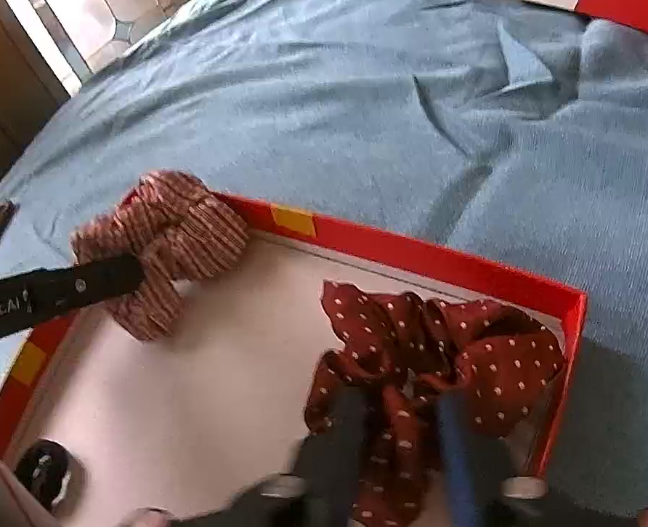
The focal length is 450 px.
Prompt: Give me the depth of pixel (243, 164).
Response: ~0.282 metres

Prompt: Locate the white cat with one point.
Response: white cat not found

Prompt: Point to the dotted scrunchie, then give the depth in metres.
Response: (442, 358), 0.139 metres

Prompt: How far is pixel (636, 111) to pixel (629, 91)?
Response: ~0.020 metres

